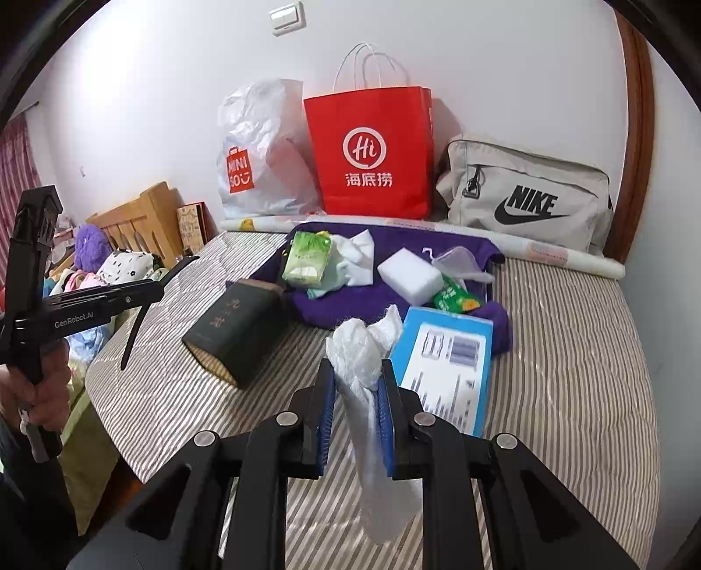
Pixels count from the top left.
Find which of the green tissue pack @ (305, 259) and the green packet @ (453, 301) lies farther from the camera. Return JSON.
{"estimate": "green tissue pack"}
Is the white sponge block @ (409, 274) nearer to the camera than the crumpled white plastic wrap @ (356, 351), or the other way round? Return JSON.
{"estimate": "crumpled white plastic wrap"}
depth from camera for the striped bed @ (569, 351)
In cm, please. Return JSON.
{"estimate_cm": 25.8}
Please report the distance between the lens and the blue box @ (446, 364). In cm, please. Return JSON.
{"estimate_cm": 21.1}
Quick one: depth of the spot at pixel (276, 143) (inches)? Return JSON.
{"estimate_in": 18.3}
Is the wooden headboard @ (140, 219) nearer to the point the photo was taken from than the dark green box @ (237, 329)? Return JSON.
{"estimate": false}
